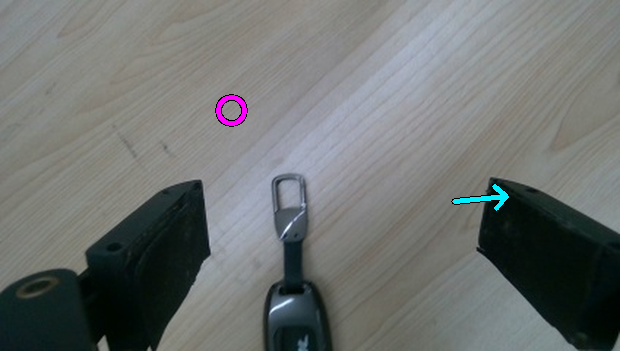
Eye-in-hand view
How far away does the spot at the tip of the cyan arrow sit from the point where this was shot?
about 8.6 cm

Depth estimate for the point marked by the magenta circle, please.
about 21.3 cm

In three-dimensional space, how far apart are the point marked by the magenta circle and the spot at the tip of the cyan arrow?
about 17.3 cm

